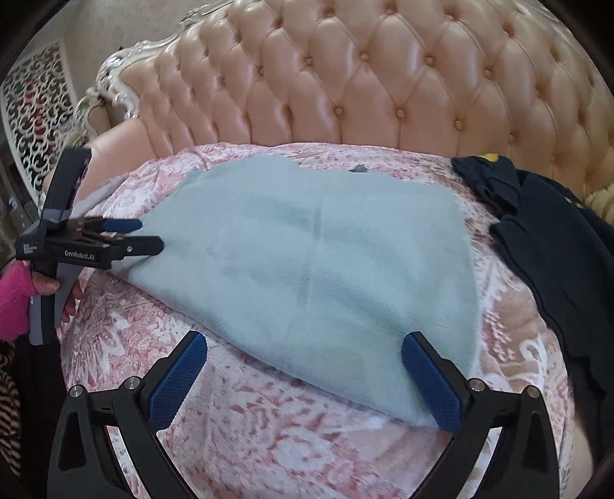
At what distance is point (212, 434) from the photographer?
102 millimetres

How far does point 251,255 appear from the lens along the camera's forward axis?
0.173 meters

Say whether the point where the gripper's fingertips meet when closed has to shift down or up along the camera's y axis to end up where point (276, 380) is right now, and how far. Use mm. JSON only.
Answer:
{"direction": "down", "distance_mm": 30}

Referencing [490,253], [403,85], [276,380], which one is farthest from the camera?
[403,85]

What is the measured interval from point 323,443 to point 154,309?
164 millimetres

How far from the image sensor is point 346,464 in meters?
0.085

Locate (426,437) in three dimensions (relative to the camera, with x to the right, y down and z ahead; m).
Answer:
(0.063, 0.089, 0.084)

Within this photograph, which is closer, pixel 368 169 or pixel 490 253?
pixel 490 253

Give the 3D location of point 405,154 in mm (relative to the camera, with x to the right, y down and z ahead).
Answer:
(194, -208, 386)

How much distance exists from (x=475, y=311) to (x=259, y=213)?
186 mm

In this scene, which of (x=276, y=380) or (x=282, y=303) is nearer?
(x=276, y=380)

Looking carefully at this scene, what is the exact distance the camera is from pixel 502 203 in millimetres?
208

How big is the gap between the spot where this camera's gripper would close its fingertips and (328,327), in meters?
0.013

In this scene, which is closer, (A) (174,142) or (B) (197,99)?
(B) (197,99)

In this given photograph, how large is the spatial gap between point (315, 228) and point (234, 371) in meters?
0.116

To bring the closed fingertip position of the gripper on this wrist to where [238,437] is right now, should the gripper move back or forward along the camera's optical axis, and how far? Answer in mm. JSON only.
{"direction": "back", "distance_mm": 28}

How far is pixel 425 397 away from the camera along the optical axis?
0.078 m

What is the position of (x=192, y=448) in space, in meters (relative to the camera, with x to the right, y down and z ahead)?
(-0.065, 0.108, 0.095)

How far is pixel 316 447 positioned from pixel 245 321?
0.085 metres

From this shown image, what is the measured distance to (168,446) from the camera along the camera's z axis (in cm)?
9.5

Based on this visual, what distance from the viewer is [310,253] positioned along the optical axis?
6.34 inches

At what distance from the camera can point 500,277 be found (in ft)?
0.497

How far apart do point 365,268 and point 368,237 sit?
30 millimetres

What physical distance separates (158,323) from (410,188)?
26.4 cm

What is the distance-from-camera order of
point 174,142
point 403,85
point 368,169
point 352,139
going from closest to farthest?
point 368,169 < point 403,85 < point 352,139 < point 174,142

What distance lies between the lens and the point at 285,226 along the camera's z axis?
18.8cm

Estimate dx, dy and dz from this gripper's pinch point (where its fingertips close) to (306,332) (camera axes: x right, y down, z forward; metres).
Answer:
(0.000, 0.002, 0.001)
